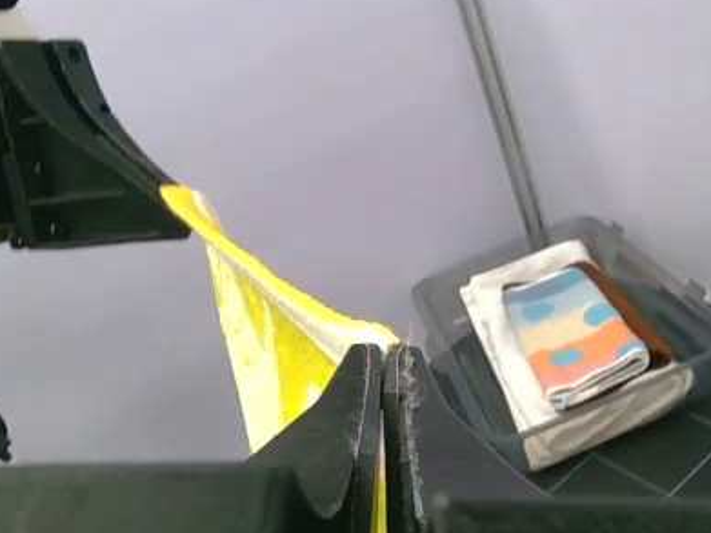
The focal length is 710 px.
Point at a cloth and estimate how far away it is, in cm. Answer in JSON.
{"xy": [579, 342], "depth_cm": 88.1}
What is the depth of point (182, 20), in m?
0.843
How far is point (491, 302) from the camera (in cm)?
105.7
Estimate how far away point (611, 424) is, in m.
0.791
